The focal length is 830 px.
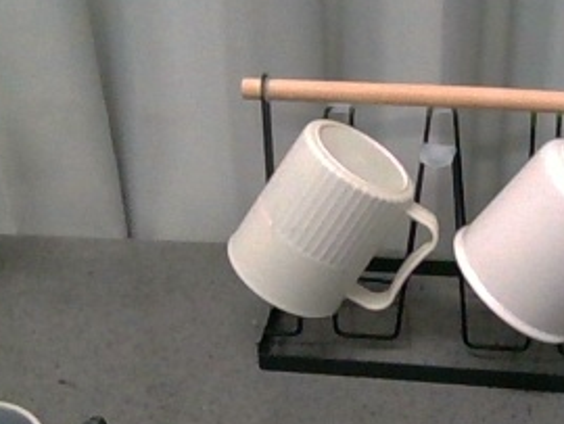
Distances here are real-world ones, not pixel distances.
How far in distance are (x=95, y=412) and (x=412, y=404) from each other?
19.9 cm

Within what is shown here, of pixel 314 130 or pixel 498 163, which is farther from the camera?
pixel 498 163

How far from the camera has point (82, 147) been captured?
687mm

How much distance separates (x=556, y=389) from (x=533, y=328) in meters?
0.076

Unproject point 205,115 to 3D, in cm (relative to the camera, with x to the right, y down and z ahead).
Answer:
(-5.8, -7.4, 66.1)

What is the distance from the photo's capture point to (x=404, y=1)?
0.602 metres

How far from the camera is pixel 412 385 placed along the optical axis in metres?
0.532

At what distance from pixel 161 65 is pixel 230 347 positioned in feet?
0.741

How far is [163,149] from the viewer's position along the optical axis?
2.268ft

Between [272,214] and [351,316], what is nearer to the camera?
[272,214]

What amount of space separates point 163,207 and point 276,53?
0.175m

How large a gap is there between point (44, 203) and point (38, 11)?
0.167 metres

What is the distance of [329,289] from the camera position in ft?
1.650

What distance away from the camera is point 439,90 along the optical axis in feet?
1.662

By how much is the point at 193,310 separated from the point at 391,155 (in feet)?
0.665

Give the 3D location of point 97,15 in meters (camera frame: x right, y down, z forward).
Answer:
(-0.138, -0.148, 0.654)

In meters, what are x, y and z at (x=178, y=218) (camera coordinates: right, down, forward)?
(-0.086, 0.006, 0.718)

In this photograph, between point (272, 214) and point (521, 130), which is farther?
point (521, 130)

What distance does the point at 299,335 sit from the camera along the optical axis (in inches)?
22.71

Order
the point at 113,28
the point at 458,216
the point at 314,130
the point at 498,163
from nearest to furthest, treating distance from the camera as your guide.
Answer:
the point at 314,130 < the point at 458,216 < the point at 498,163 < the point at 113,28

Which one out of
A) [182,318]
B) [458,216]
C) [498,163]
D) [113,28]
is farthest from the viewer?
[113,28]

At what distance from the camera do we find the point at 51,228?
73.3 cm

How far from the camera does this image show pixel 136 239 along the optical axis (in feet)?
2.369
